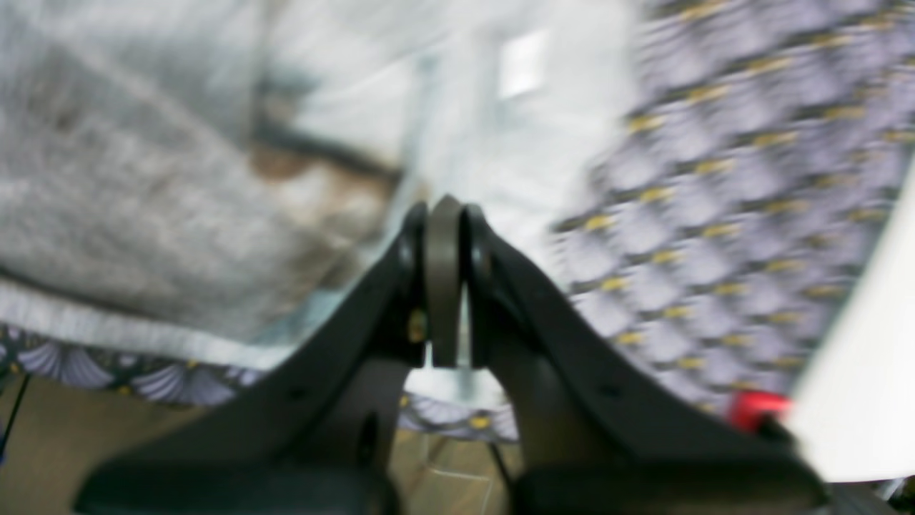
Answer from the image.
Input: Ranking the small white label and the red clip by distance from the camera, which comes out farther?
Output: The red clip is the farther one.
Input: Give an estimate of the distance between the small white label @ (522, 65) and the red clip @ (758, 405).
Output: roughly 8 in
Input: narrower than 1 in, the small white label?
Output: yes
